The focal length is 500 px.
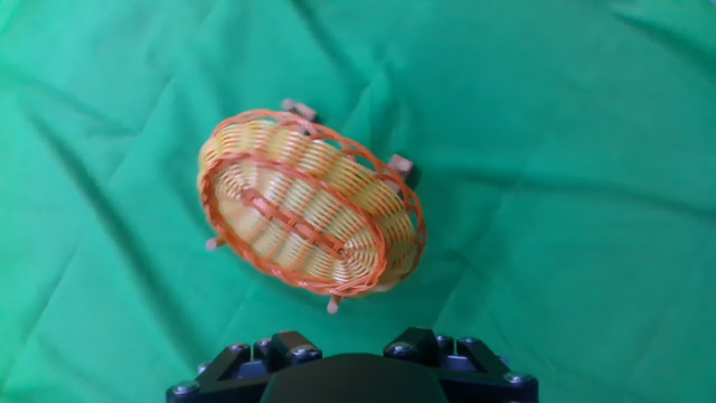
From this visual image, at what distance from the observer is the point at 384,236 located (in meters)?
0.395

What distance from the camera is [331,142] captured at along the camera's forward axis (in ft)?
1.715

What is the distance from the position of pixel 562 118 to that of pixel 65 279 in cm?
54.1

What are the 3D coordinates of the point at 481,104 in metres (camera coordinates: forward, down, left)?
(0.517, -0.094, -0.123)

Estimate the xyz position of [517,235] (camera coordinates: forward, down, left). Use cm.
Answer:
(51.9, 4.0, -16.0)

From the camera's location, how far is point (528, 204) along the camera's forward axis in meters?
0.518

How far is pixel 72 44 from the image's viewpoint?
0.529m

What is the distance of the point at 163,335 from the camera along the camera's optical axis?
52.9 cm

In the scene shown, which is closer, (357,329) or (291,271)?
(291,271)

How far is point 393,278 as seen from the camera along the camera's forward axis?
423 mm

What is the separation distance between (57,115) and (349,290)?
36.4 cm

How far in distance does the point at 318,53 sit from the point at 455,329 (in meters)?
0.318

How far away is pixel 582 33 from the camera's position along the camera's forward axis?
512 mm

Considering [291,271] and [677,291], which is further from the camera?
[677,291]

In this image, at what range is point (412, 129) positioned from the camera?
0.520 metres

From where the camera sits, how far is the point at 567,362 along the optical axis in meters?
0.520

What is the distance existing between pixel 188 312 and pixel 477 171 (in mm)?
333

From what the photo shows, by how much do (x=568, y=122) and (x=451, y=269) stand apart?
7.50 inches

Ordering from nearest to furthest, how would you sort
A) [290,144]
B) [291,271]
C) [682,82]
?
[290,144] → [291,271] → [682,82]

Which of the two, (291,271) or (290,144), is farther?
(291,271)

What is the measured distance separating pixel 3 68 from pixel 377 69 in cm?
39.0

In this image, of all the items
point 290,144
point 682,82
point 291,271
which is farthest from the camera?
point 682,82

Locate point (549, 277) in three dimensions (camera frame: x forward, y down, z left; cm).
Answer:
(51.9, 8.2, -19.3)
